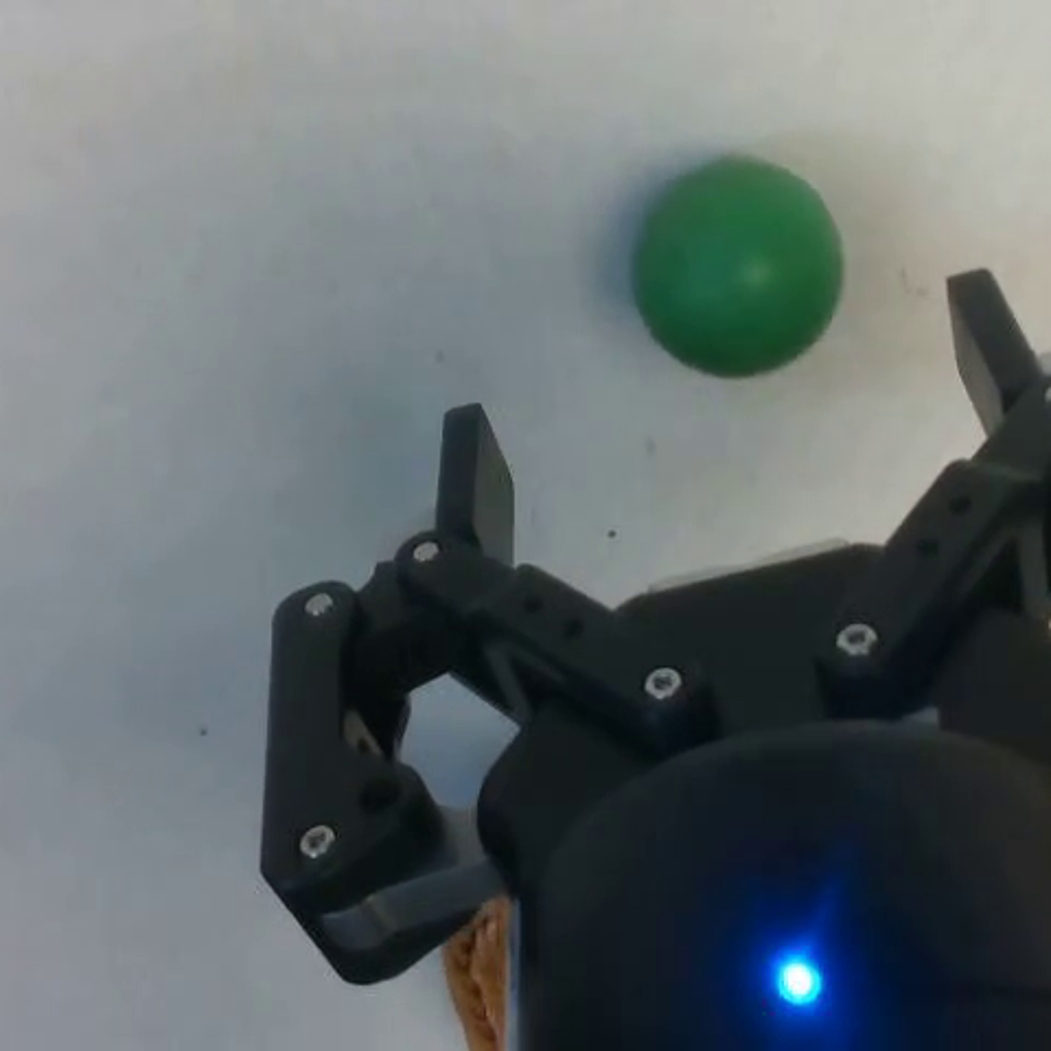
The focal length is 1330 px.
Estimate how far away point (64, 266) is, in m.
0.298
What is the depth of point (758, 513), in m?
0.342
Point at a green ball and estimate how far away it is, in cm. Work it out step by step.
Location: (738, 252)
Edge pixels: (689, 173), (784, 363)
Size in the image = √((784 - 689)² + (363 - 173)²) = 212 px
Actual size ≈ 4.2 cm
Distance = focal length × actual size / size in the image = 1330 × 4.2 / 212 = 26.3 cm
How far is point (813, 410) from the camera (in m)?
0.321
